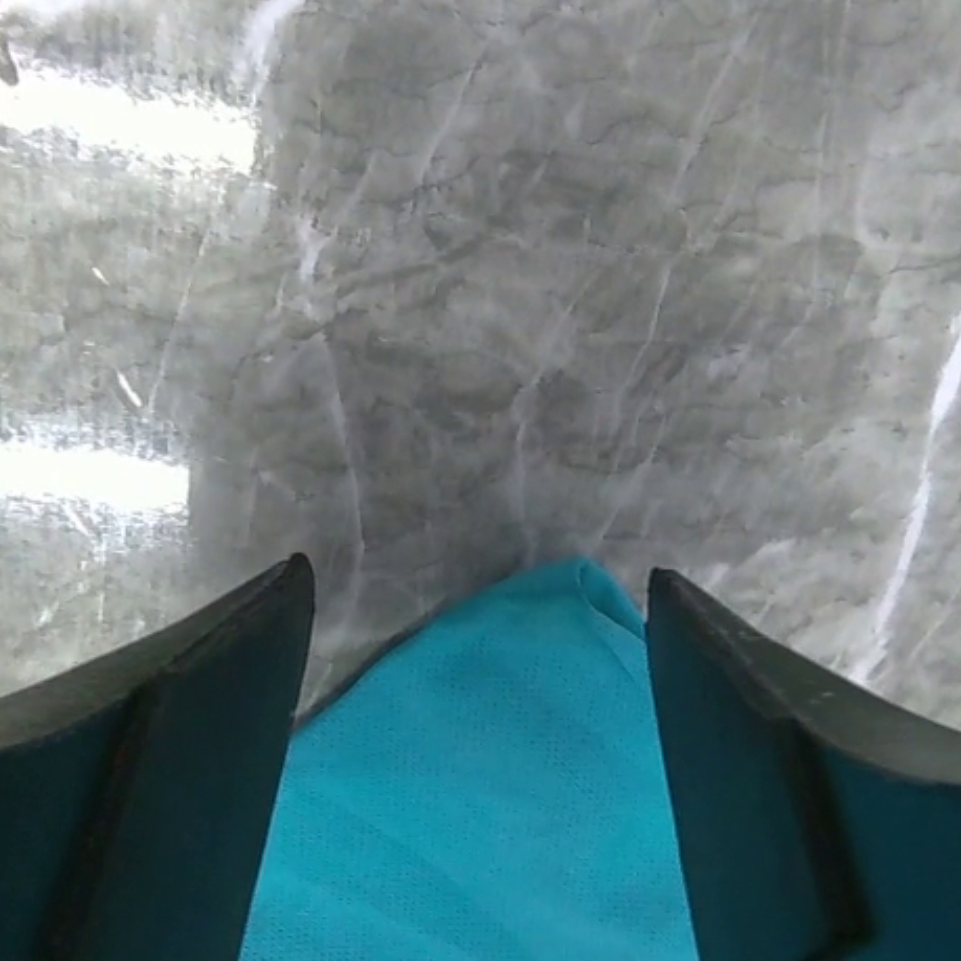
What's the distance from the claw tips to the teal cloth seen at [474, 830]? Measured at the fingertips, my distance to the teal cloth seen at [474, 830] is 2.9 inches.
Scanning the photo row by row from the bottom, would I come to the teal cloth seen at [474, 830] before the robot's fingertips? Yes.
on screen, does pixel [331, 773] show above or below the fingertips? Pixel [331, 773] appears below the fingertips in the picture.
